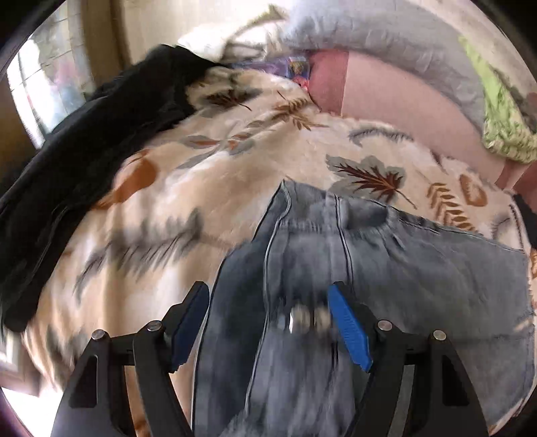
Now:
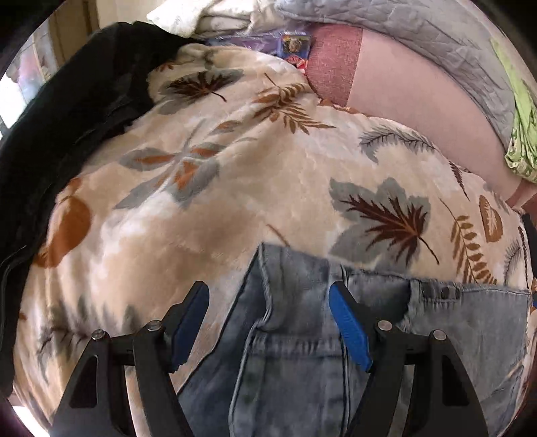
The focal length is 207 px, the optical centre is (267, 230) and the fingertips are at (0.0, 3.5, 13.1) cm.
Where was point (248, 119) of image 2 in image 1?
[268, 120]
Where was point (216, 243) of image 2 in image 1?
[255, 179]
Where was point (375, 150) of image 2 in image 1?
[360, 139]
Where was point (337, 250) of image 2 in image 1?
[332, 190]
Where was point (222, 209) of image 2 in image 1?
[258, 162]
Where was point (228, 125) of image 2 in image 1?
[255, 123]
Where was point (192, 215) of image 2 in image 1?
[241, 162]
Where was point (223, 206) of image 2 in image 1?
[258, 161]
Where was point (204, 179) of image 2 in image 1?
[246, 147]
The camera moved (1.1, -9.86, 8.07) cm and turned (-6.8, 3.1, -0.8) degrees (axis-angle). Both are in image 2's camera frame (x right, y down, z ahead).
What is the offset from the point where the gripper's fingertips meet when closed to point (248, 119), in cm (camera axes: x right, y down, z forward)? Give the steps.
Match in image 1: (268, 120)
Lens distortion: too large to triangulate
Depth ≈ 22.2 cm
Right of the camera ≈ -2.3 cm
Down from the camera ≈ -13.3 cm
From the fingertips = (right, down, depth) − fingertips = (-2.3, -13.3, 22.2) − (0.0, 3.5, 13.1) = (-2.3, -16.8, 9.1) cm
Is that point where the fingertips would close? no
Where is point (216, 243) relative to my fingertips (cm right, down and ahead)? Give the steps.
Match in image 1: (255, 179)
Lens distortion: small
Without the rotation = (255, 179) rotated by (6.8, -3.1, 0.8) degrees = (244, 151)
Parallax in y = 151 − 243 = -92 px
Pixels from centre = 151 − 230 = -79 px
Depth = (focal length × move down − pixels from centre × move ahead) / parallax = (207 × (-9.86) − (-79) × 8.07) / (-92) = (-2041.02 − (-637.53)) / (-92) = -1403.49 / (-92) = 15.3 cm
Right of the camera ≈ -3.9 cm
Down from the camera ≈ 0.9 cm
From the fingertips = (right, down, depth) − fingertips = (-3.9, 0.9, 15.3) − (0.0, 3.5, 13.1) = (-3.9, -2.6, 2.2) cm
Is that point where the fingertips would close? no
